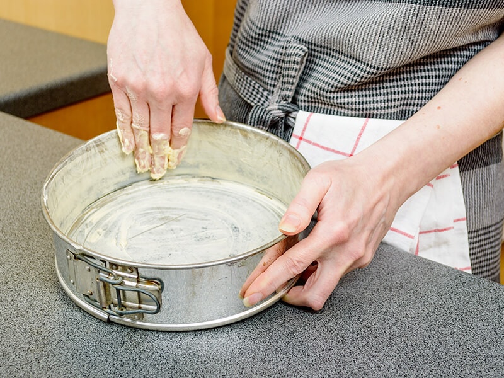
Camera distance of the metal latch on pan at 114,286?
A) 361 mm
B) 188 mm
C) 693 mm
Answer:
C
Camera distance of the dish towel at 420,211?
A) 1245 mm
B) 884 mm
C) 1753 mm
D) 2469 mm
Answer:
B
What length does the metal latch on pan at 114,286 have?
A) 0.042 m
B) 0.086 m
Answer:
B
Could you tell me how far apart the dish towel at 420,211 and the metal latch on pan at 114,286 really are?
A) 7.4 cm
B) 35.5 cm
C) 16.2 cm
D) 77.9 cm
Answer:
B
